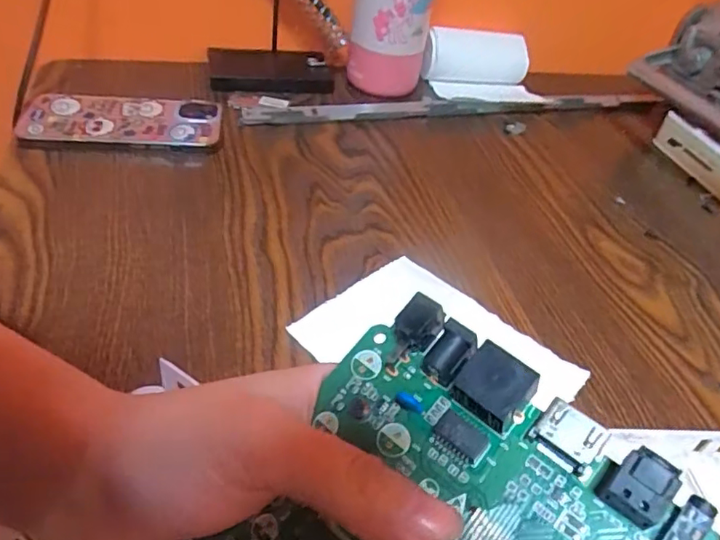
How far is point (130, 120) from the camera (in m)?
0.445
